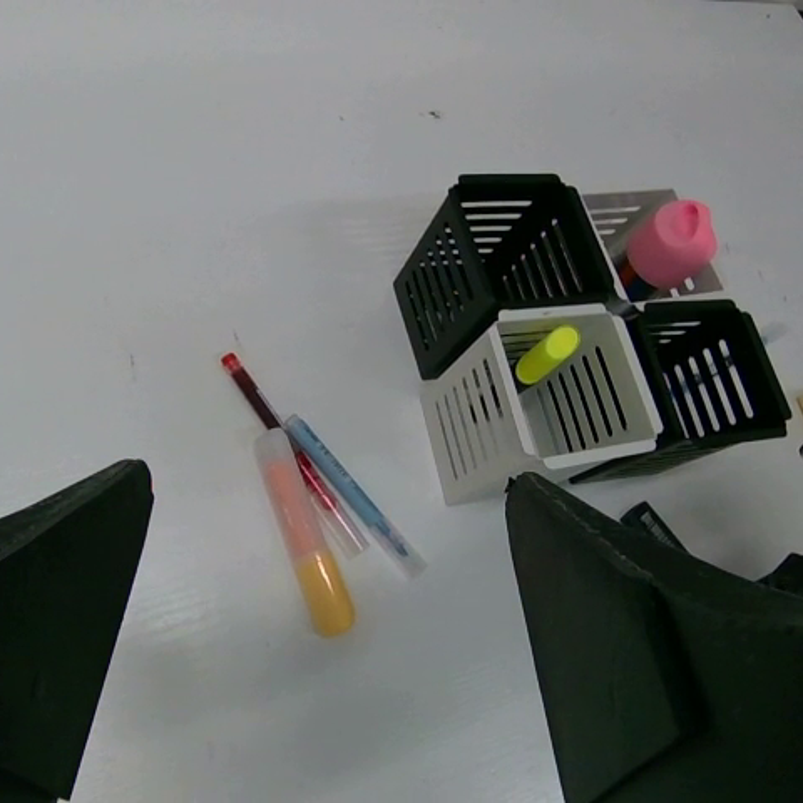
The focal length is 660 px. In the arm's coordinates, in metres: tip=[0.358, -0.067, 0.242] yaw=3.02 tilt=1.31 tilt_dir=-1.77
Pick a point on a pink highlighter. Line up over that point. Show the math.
Pink highlighter: at (670, 243)
Going straight down, the gripper lands at: (225, 606)
Offset right in the image ≈ 0.218 m
Offset up in the image ≈ 0.190 m
Image right, in the arm's axes = (cos(yaw), sin(yaw)) = (cos(3.02), sin(3.02)) = (-0.993, 0.121)
Image up, in the arm's axes = (-sin(yaw), cos(yaw)) = (-0.121, -0.993)
Move = offset right * image right + offset up * image up = 0.218 * (-0.993, 0.121) + 0.190 * (-0.121, -0.993) = (-0.239, -0.162) m
Goal = tip + move = (0.358, -0.067) + (-0.239, -0.162) = (0.119, -0.229) m
Distance to move = sqrt((-0.239)^2 + (-0.162)^2) = 0.289 m
Lined up to begin with (within 0.02 m)? 0.289 >= 0.02, so no
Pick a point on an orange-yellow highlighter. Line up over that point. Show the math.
Orange-yellow highlighter: at (303, 549)
Going straight down, the gripper lands at: (225, 606)
Offset right in the image ≈ 0.039 m
Offset up in the image ≈ 0.031 m
Image right, in the arm's axes = (cos(yaw), sin(yaw)) = (cos(3.02), sin(3.02)) = (-0.993, 0.121)
Image up, in the arm's axes = (-sin(yaw), cos(yaw)) = (-0.121, -0.993)
Move = offset right * image right + offset up * image up = 0.039 * (-0.993, 0.121) + 0.031 * (-0.121, -0.993) = (-0.042, -0.026) m
Goal = tip + move = (0.358, -0.067) + (-0.042, -0.026) = (0.316, -0.093) m
Distance to move = sqrt((-0.042)^2 + (-0.026)^2) = 0.049 m
Lined up to begin with (within 0.02 m)? 0.049 >= 0.02, so no
